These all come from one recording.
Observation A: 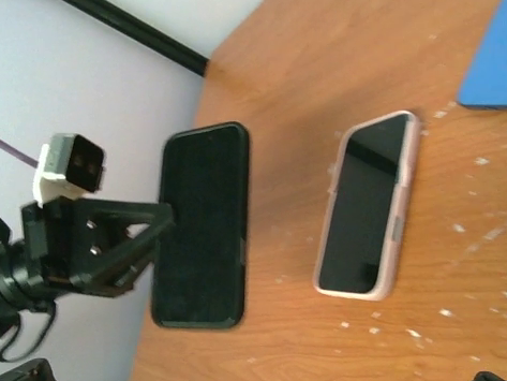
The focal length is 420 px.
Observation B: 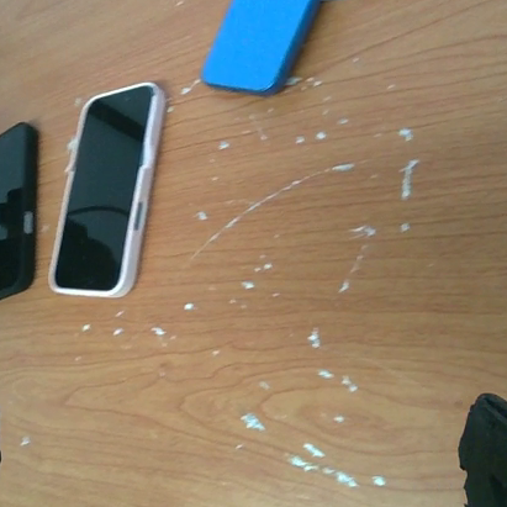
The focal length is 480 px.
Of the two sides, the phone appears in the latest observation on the left.
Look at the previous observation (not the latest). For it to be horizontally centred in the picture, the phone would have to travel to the left.
